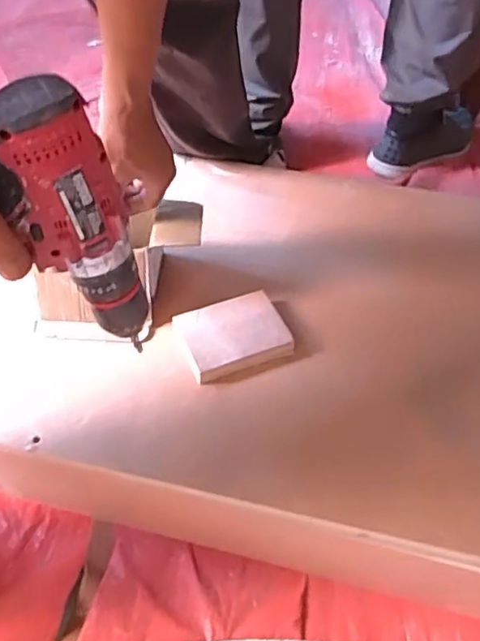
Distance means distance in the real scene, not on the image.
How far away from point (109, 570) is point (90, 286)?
298 millimetres

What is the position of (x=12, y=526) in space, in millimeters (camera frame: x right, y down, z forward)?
(-223, 202, 563)

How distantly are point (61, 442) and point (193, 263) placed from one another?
0.795 feet

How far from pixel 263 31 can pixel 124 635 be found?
748 millimetres

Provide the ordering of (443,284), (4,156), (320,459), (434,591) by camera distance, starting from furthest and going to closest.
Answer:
(443,284) > (320,459) > (434,591) > (4,156)

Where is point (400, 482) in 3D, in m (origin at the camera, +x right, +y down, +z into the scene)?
(0.154, 0.155, 0.565)

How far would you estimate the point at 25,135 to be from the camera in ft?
0.95

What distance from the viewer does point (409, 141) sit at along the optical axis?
3.060 feet

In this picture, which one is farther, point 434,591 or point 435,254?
point 435,254

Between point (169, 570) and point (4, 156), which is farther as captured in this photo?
point (169, 570)

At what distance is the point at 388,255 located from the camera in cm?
68.9

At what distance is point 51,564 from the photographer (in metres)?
0.54

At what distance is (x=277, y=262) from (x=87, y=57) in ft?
2.80

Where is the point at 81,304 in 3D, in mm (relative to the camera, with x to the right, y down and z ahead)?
(-162, -16, 587)

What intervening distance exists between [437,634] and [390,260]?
384 millimetres

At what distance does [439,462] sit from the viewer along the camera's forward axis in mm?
567

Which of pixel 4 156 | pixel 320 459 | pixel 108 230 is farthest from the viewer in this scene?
pixel 320 459

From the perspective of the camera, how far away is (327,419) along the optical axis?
1.962ft

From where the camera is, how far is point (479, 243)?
2.210ft

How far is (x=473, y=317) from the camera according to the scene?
2.063ft

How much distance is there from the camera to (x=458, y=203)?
71.8 cm

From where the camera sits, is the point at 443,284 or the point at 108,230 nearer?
the point at 108,230

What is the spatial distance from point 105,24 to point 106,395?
12.62 inches
